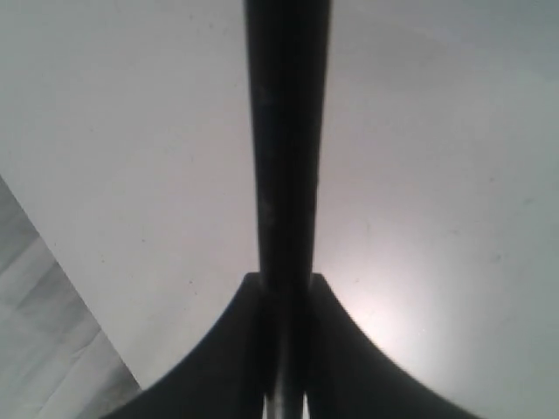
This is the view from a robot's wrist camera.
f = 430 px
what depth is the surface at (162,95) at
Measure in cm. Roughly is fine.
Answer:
It's 20 cm away.
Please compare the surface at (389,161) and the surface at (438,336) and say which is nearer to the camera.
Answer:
The surface at (389,161).
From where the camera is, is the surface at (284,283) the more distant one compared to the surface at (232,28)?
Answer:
no
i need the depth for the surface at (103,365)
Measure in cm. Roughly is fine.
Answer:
The surface at (103,365) sits about 77 cm away.
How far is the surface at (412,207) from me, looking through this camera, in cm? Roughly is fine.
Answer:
Roughly 17 cm.
